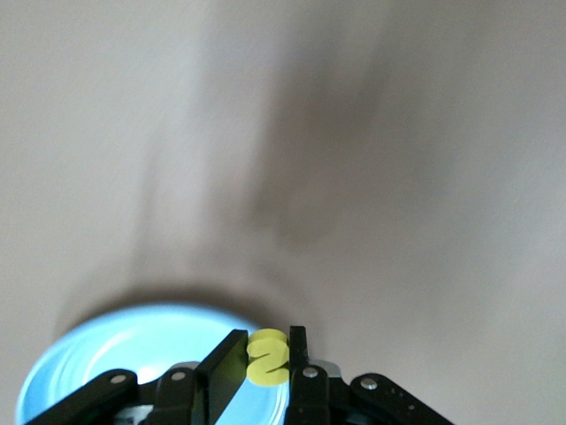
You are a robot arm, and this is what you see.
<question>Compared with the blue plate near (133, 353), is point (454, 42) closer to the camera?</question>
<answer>yep</answer>
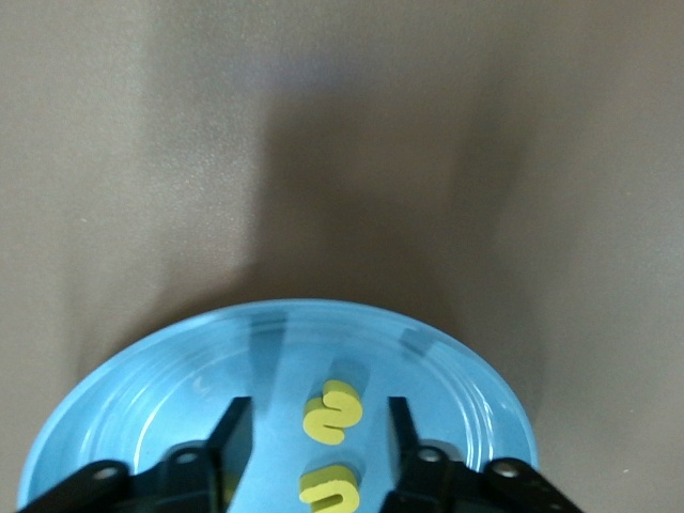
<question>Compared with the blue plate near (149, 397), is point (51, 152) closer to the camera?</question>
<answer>yep</answer>
